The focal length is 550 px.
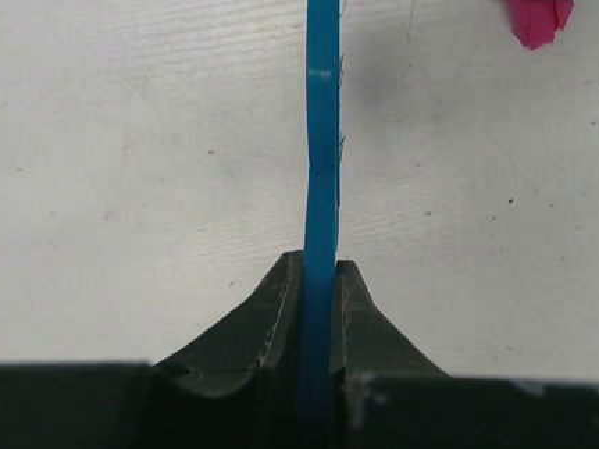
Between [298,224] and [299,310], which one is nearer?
[299,310]

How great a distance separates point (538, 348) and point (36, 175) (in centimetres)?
31.3

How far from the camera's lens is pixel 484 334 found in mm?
327

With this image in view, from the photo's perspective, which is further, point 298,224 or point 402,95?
point 298,224

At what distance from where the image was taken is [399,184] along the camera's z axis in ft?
0.990

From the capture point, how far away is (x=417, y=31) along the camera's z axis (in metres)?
0.274

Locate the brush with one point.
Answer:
[321,103]

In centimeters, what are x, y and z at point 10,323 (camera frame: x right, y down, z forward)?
(-17.9, 6.1, 35.3)

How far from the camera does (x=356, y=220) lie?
311 millimetres

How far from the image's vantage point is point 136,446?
34 mm

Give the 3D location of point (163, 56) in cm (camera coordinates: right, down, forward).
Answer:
(-7.1, -8.9, 29.1)

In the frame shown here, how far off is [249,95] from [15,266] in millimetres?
178

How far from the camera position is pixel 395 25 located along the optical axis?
0.275m

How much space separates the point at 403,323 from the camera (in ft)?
1.082

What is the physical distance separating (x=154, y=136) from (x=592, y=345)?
0.287 meters

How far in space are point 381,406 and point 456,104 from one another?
273 millimetres

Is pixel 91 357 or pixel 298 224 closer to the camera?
pixel 298 224

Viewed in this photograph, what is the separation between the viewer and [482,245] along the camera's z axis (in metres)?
0.309
